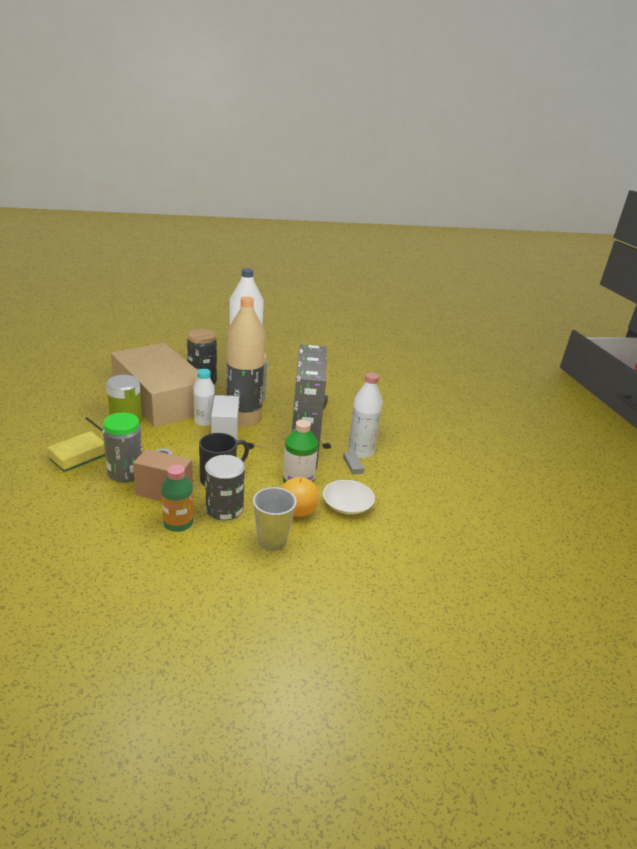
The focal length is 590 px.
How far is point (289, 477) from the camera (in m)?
1.24
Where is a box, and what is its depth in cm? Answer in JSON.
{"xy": [159, 381], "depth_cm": 141.0}
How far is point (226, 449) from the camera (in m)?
1.26
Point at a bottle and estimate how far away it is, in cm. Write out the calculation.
Position in the image: (177, 500)
Edge pixels: (162, 498), (192, 497)
Apparent size = √((192 − 162)² + (498 − 497)²) = 30 px
True size ≈ 5.3 cm
Depth = focal length × true size ÷ apparent size = 590 × 5.3 ÷ 30 = 104.2 cm
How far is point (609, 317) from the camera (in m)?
2.42
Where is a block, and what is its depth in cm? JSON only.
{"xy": [353, 463], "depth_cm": 132.3}
